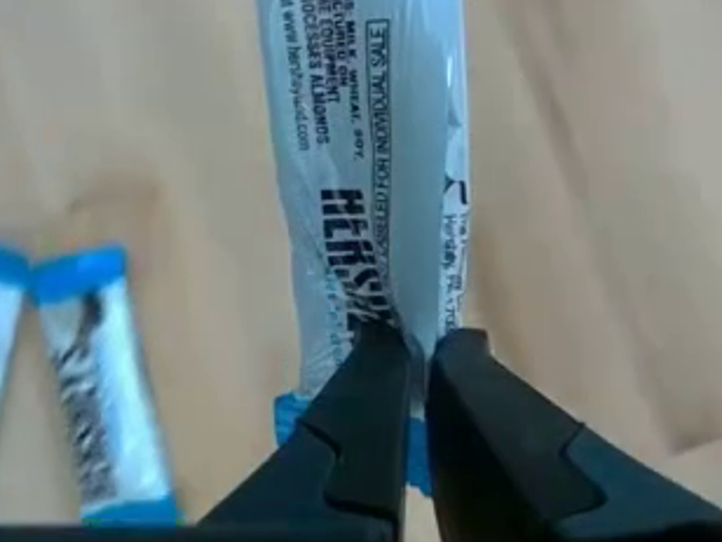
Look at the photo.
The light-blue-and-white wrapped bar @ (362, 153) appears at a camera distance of 10.2 cm.
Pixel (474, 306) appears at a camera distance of 25.2 cm.
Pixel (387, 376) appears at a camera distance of 9.0 cm.
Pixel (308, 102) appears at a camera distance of 10.3 cm.
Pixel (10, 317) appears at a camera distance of 25.6 cm.
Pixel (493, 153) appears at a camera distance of 25.4 cm.
